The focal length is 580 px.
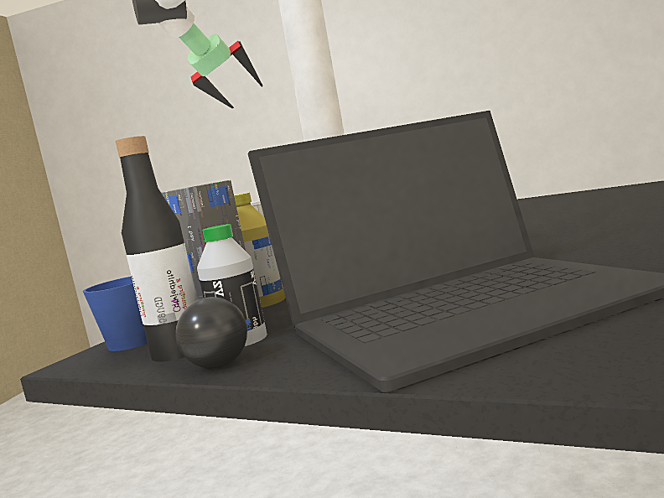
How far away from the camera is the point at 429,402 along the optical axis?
402mm

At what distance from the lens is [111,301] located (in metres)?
0.662

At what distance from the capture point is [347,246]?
639mm

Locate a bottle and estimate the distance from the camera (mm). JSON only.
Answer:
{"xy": [231, 277], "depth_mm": 594}

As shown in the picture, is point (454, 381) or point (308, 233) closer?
point (454, 381)

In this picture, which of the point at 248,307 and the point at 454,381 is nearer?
the point at 454,381

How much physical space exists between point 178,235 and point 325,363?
216 mm

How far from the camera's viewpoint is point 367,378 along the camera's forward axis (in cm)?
44.0

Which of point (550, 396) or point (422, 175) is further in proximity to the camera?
point (422, 175)

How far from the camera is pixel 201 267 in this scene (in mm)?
600

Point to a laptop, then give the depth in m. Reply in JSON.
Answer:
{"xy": [422, 252], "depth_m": 0.666}

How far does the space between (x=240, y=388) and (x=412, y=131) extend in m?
0.369

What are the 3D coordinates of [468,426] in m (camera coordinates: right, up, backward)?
(0.092, -0.120, -0.391)

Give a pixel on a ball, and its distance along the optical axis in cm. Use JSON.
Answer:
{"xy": [211, 332], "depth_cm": 51.9}

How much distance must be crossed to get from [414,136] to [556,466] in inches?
61.88

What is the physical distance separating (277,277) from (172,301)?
20.8cm

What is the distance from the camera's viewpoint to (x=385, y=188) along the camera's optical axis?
0.665 m

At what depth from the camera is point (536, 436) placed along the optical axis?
37.0 cm

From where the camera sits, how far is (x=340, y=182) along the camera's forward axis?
64.9 centimetres

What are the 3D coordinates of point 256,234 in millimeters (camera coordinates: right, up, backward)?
(-98, 19, -758)
